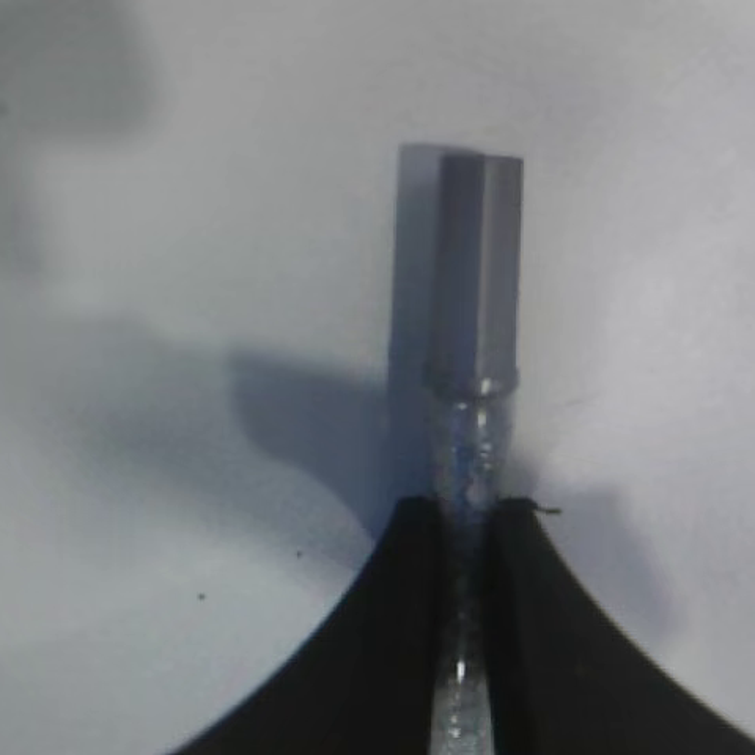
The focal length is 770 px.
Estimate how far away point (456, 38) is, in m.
0.109
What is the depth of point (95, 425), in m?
0.113
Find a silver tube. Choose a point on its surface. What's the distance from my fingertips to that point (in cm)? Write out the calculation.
Where the fingertips would meet: pixel (463, 555), depth ≈ 12.0 cm
Silver tube: pixel (471, 373), depth ≈ 11.1 cm
Ahead = object depth − fingertip depth = 11.1 − 12.0 = -0.9 cm
Right of the fingertips ≈ 0.1 cm
Down from the fingertips ≈ -2.9 cm
Straight-line distance = √(ahead² + right² + down²) = √((-0.9)² + 0.1² + (-2.9)²) = 3.0 cm
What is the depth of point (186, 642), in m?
0.121
